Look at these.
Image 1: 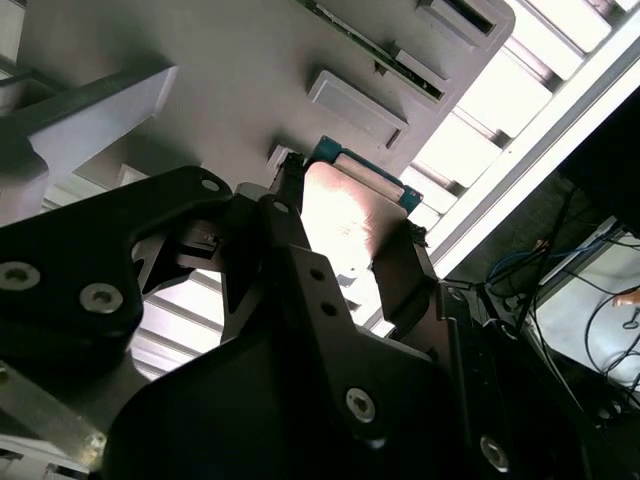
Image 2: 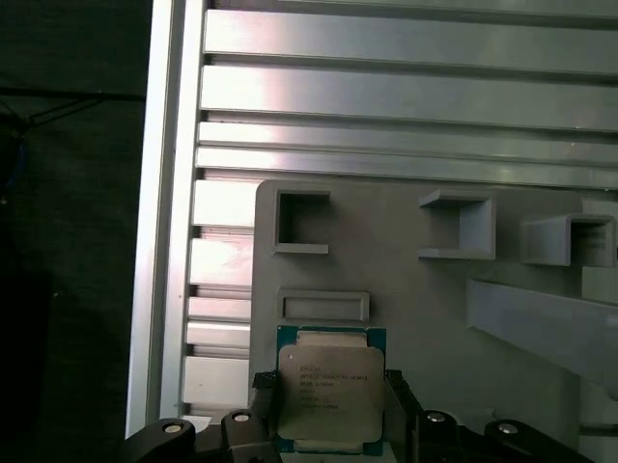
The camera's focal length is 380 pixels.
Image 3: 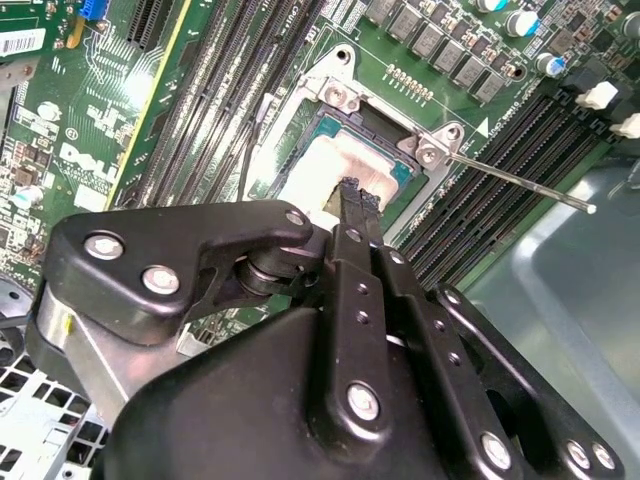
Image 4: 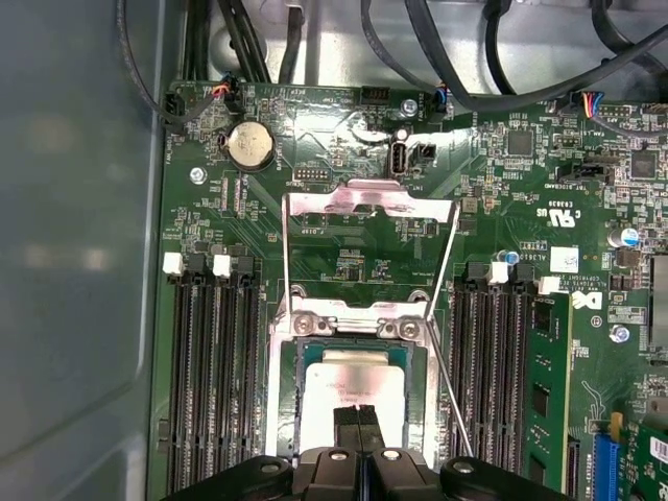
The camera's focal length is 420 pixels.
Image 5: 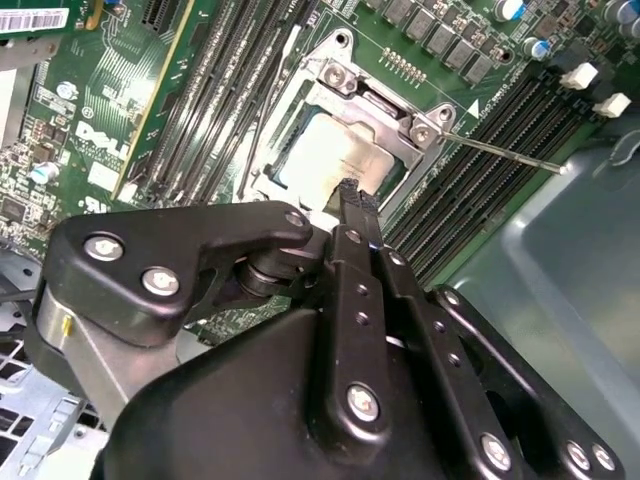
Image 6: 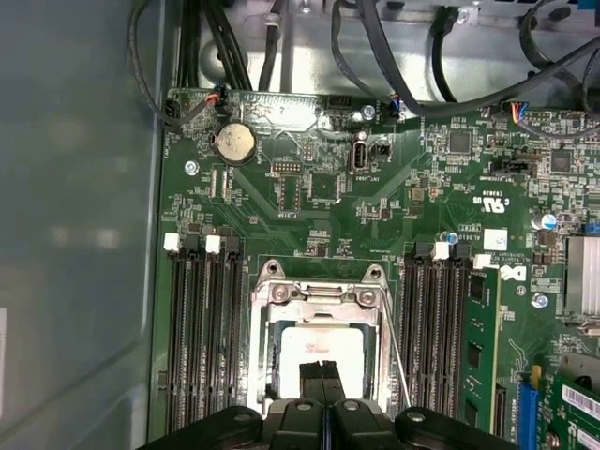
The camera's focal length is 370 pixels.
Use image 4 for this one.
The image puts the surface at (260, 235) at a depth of 7 inches.
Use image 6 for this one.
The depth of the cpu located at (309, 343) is 8 inches.
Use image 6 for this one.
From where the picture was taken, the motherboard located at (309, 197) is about 8 inches away.
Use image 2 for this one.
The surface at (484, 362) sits 10 inches from the camera.
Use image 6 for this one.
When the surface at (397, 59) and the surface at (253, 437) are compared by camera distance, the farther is the surface at (397, 59).
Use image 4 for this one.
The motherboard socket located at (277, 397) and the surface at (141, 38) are 6 inches apart.
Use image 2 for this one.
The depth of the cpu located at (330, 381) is 6 inches.
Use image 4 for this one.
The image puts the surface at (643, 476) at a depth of 6 inches.
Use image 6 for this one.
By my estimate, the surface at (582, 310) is 8 inches from the camera.
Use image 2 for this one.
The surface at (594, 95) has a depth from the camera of 10 inches.
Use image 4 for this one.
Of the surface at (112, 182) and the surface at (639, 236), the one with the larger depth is the surface at (639, 236).
